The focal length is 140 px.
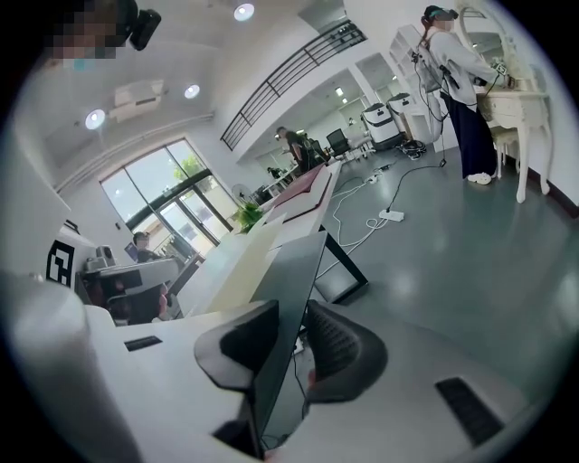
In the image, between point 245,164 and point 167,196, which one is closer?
point 167,196

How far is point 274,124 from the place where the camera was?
3.931 metres

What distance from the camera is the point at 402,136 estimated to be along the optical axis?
7.401 feet

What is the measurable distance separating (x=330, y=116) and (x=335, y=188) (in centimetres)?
641.8

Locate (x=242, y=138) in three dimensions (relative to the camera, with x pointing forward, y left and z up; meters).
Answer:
(4.479, 1.936, 3.610)

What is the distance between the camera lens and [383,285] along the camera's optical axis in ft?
2.450

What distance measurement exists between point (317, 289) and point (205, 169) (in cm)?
563.4

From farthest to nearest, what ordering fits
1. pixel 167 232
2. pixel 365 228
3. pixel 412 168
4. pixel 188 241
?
pixel 188 241, pixel 167 232, pixel 412 168, pixel 365 228

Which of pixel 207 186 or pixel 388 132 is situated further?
pixel 207 186

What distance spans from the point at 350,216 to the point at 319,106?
550.6 cm

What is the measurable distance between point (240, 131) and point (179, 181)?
2.883 m

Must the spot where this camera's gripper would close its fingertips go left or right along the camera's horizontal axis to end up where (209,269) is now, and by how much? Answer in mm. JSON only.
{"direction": "left", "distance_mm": 306}

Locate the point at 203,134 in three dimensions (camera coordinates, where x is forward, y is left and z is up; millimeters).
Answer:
(4186, 3605, 3941)

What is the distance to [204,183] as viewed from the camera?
4.406m

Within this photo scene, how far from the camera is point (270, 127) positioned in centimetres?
394.5

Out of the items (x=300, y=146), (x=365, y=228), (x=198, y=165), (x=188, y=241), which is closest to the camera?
(x=365, y=228)

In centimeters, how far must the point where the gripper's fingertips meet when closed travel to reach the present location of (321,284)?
106.6

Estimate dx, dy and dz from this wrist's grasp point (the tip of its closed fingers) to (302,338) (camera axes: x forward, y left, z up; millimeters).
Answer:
(620, -64, -604)

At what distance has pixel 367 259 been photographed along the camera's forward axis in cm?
97.8

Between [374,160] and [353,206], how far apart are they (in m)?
1.789

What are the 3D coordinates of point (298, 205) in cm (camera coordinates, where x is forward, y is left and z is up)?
(28.2, -1.0, 5.7)

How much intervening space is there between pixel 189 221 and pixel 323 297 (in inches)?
185.49

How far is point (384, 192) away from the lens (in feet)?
4.897

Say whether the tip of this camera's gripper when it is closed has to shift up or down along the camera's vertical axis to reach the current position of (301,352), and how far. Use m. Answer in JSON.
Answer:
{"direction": "down", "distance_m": 0.649}

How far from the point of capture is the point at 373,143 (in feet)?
9.304

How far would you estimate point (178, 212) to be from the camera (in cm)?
363.3

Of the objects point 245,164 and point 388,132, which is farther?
point 245,164
